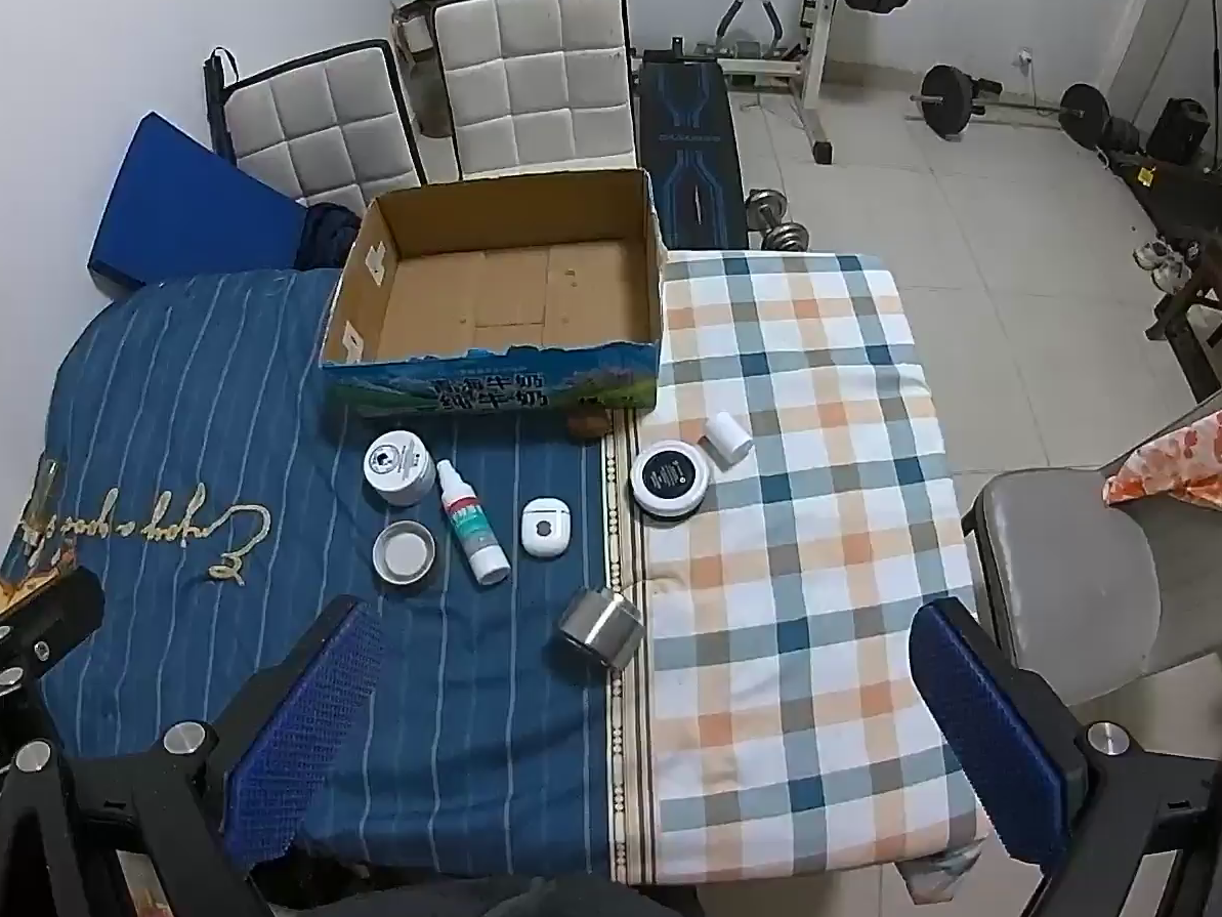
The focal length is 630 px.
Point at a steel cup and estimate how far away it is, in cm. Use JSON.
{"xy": [600, 629], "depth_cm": 47.2}
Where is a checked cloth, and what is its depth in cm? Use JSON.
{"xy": [803, 542], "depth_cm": 56.3}
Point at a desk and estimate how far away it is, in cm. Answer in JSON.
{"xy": [783, 709], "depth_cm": 48.7}
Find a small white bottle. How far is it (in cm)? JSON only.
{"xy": [726, 436], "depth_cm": 59.5}
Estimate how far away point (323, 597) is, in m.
0.533
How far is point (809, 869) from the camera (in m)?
0.413
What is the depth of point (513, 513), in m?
0.580
